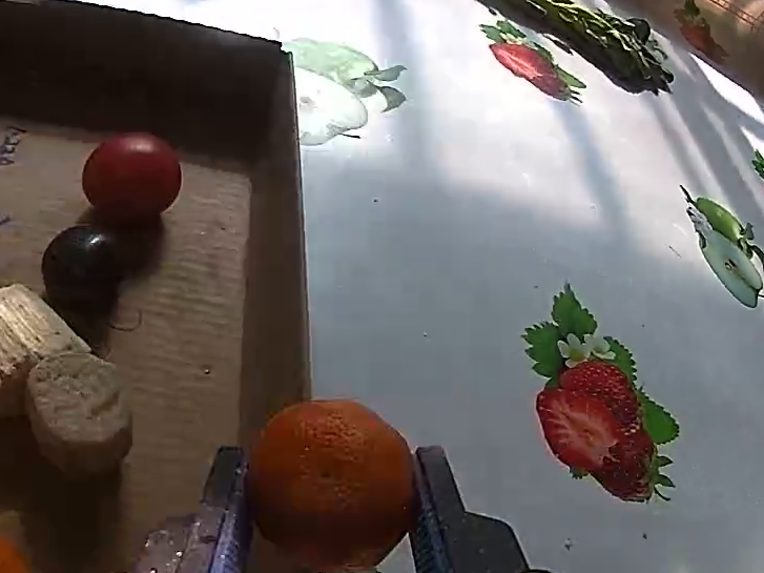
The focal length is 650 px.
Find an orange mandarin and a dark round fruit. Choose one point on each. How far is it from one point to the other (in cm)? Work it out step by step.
Orange mandarin: pixel (332, 477), depth: about 10.5 cm
Dark round fruit: pixel (83, 267), depth: about 17.1 cm
Offset across the image: about 7.9 cm
Depth offset = 17.1 - 10.5 = 6.6 cm
Total distance = sqrt(offset across the image^2 + depth offset^2) = sqrt(7.9^2 + 6.6^2) = 10.3 cm
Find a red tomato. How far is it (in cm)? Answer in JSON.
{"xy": [130, 178], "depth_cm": 19.0}
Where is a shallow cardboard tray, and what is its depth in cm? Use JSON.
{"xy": [288, 241], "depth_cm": 18.7}
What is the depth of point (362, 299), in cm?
22.3
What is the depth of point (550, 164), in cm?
31.4
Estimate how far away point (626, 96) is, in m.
0.411
